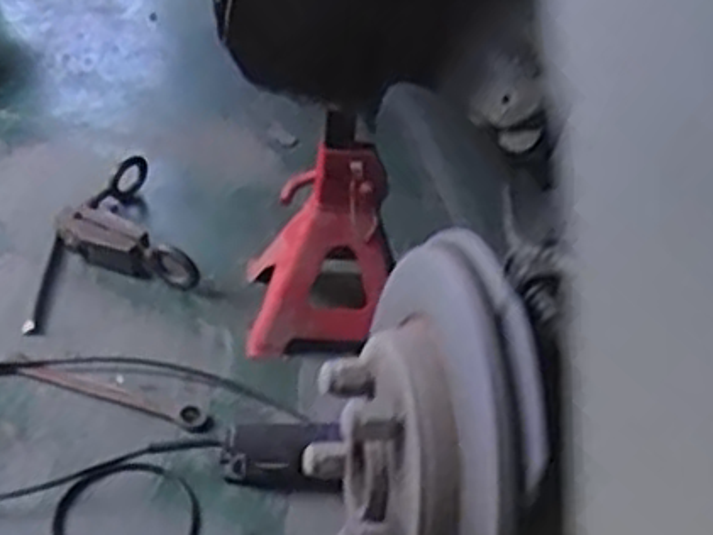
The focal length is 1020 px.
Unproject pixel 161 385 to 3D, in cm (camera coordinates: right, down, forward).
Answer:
(-21.6, 13.1, 112.1)

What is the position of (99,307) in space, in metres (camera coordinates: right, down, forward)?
(-0.315, 0.049, 1.236)

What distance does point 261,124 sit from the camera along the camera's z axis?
5.366 ft

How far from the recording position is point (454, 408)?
542 millimetres

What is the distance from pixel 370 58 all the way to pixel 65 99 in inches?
31.50

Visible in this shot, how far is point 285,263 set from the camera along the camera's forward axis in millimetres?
1213

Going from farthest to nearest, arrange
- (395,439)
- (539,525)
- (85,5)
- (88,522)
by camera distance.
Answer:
1. (85,5)
2. (88,522)
3. (395,439)
4. (539,525)

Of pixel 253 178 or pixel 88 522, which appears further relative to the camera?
pixel 253 178

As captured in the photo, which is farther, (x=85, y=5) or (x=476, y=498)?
(x=85, y=5)

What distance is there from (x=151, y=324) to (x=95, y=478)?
257mm

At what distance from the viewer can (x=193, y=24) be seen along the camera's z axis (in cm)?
242.5

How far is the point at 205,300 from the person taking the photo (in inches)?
49.14

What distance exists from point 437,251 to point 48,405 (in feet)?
2.063

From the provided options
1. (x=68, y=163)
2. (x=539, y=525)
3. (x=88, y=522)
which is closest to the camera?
(x=539, y=525)

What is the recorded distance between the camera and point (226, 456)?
1.026 metres

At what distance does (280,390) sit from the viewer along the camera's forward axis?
1.145m

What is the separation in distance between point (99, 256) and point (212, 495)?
0.414 m

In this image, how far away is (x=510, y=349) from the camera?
1.672 feet

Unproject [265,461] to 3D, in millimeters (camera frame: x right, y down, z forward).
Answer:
(-90, 190, 995)

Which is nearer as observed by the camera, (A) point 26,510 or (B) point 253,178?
(A) point 26,510

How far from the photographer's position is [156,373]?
1.129 m

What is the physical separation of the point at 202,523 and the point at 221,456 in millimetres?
74

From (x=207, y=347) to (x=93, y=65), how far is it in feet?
2.619
